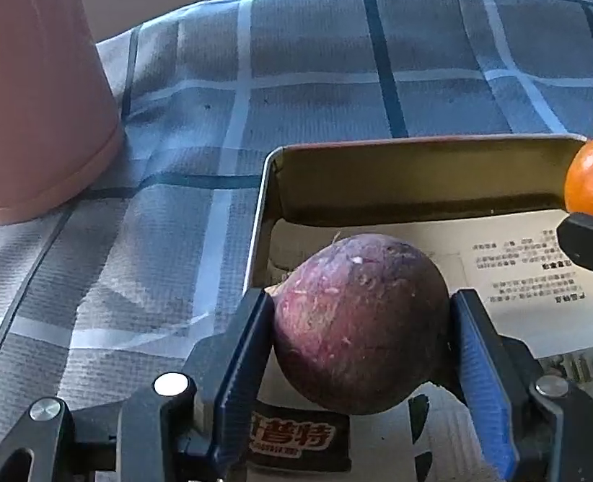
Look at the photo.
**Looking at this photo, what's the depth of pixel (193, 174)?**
24.9 cm.

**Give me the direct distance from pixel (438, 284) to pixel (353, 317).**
2.6 cm.

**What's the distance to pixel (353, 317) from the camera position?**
9.8 cm.

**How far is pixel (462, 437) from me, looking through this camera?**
13.1 cm.

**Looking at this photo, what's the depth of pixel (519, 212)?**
20.1 cm.

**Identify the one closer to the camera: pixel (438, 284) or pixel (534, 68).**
Pixel (438, 284).

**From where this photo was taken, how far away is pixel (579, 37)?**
29.3 cm.

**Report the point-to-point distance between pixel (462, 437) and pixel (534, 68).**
28.6 cm.

